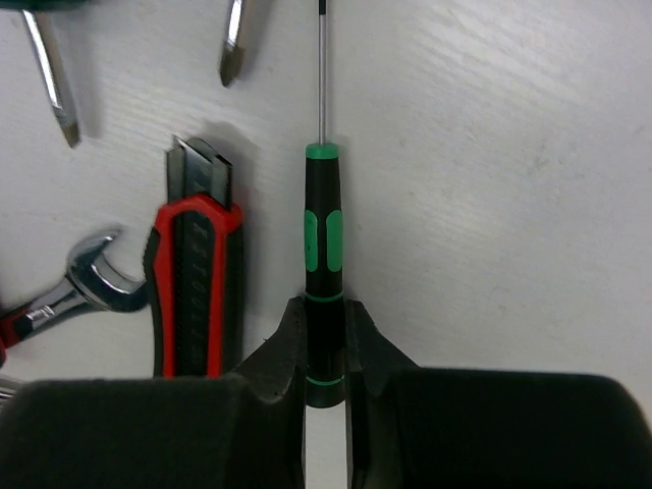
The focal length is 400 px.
At what distance from the camera does the red-handled cutter near (196, 285) appear, in mm? Number only.
=> 134
Estimate how far from the lens the slim black-and-green screwdriver near (324, 234) is. I need it in mm. Number only.
=> 127
Given pixel (227, 94) and pixel (358, 375), return the one closer to the camera.
=> pixel (358, 375)
